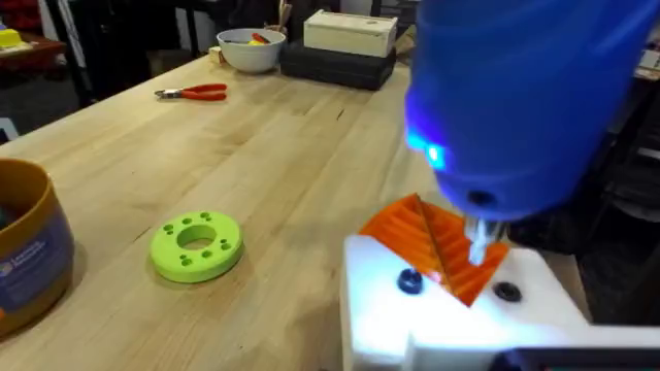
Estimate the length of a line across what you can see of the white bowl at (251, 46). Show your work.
True size ~ 12.7 cm
Edges: (221, 50), (279, 50)
Apparent size = 279 - 221 = 58 px
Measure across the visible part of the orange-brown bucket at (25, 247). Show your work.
True size ~ 13.1 cm
Edges: (37, 165), (37, 318)
Apparent size = 318 - 165 = 153 px
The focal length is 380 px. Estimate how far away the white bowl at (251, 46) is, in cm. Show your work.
Distance = focal length * true size / apparent size = 380 * 12.7 / 58 = 83.2 cm
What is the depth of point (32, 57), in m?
1.294
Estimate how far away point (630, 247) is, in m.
1.551
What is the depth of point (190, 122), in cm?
63.6
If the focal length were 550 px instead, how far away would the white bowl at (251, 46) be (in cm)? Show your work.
Distance = focal length * true size / apparent size = 550 * 12.7 / 58 = 120.4 cm
